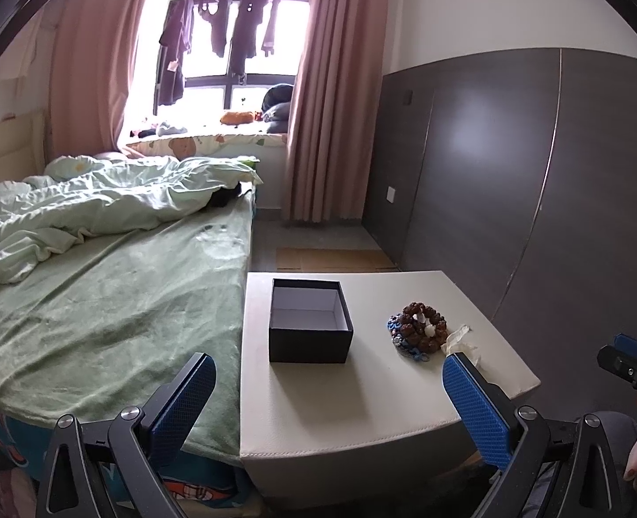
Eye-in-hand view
> Quick one: depth of the spot at pixel (234, 312)?
430 mm
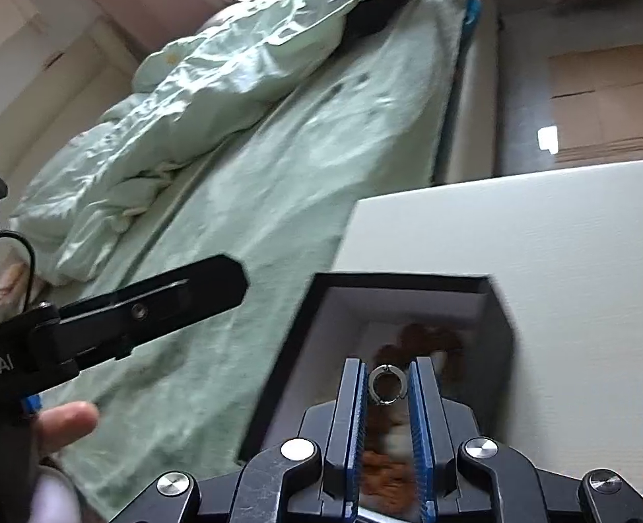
> Quick one: depth of the spot at pixel (181, 479)?
70 mm
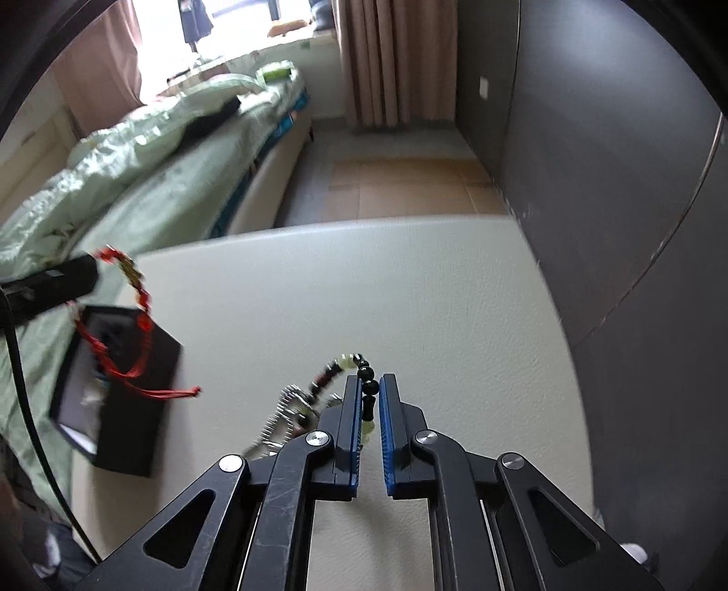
> Quick one: depth of the spot at pixel (490, 155)?
967 mm
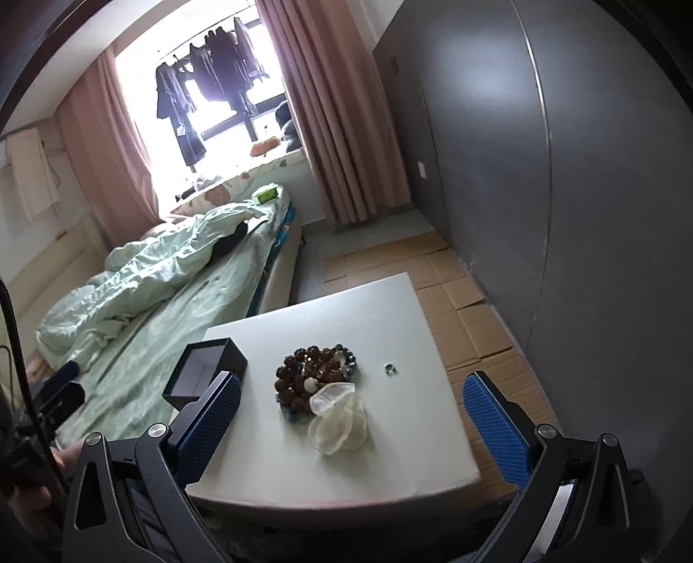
> Quick one: depth of the spot at pixel (287, 425)?
302 mm
